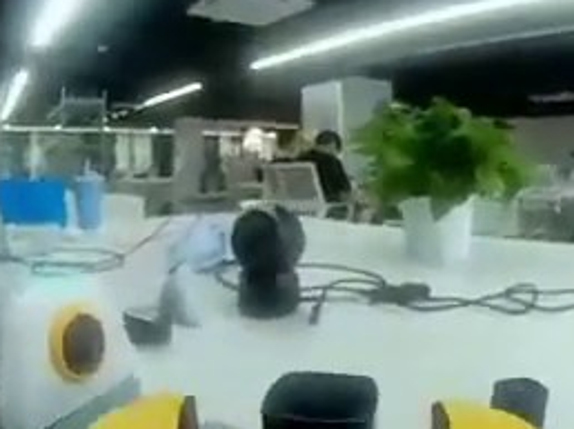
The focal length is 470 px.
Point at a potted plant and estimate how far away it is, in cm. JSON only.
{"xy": [437, 158], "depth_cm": 82.2}
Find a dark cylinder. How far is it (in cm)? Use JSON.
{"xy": [517, 396], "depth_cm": 19.3}
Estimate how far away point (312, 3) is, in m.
3.88
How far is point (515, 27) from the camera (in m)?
4.16
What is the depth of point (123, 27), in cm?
443.3
